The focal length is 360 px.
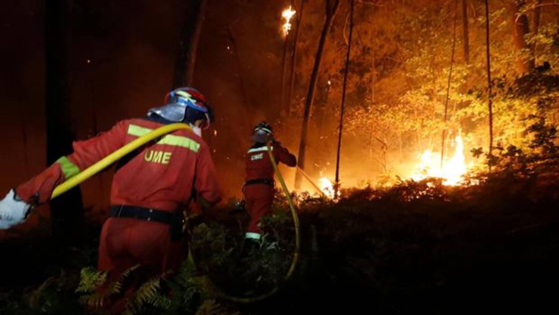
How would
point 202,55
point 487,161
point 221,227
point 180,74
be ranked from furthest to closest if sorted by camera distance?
point 202,55 > point 180,74 > point 487,161 > point 221,227

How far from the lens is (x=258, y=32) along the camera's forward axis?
24.8 meters

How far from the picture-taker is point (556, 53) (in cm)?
917

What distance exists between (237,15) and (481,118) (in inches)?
638

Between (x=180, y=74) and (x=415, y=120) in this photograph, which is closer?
(x=180, y=74)

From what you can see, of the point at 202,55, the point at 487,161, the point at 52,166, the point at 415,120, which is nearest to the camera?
the point at 52,166

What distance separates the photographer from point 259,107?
2734 cm

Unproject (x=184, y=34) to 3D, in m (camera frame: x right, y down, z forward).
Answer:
(-2.47, -3.18, 9.20)

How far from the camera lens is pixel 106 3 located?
1850 centimetres

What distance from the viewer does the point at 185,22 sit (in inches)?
366

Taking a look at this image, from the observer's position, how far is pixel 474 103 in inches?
466

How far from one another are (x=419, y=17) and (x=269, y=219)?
1787cm

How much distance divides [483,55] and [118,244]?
1904 centimetres

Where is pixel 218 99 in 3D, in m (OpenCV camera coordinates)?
(-4.36, -4.17, 25.39)

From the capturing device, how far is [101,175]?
57.2ft

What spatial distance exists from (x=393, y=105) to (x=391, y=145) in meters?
8.21

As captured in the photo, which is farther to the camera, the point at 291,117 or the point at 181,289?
the point at 291,117

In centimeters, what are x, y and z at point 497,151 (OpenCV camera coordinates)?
(739, -21, 1204)

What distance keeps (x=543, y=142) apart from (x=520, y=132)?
6.09m

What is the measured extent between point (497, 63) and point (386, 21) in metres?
8.22

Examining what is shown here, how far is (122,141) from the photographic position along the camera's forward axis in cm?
294

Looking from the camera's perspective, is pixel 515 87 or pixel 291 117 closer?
pixel 515 87

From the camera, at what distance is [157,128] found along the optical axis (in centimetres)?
296
